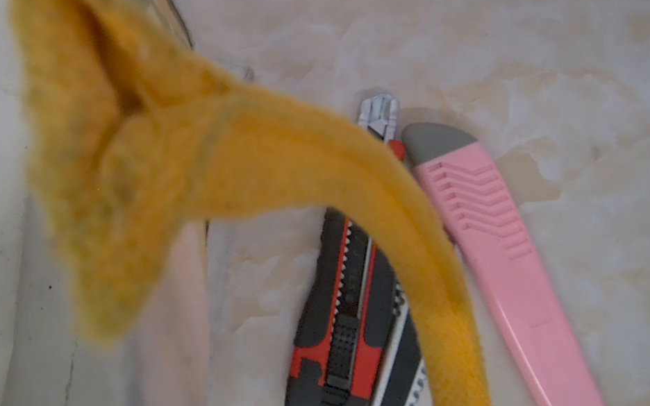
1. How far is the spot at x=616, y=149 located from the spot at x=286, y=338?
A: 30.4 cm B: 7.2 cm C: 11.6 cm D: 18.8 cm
D
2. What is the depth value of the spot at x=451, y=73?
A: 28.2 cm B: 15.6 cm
A
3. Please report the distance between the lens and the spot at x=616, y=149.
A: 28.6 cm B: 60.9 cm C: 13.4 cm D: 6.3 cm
A
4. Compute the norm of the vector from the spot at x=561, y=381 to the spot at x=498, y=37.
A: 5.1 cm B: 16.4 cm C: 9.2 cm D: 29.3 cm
B
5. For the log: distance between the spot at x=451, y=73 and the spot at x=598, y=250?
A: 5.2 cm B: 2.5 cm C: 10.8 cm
C
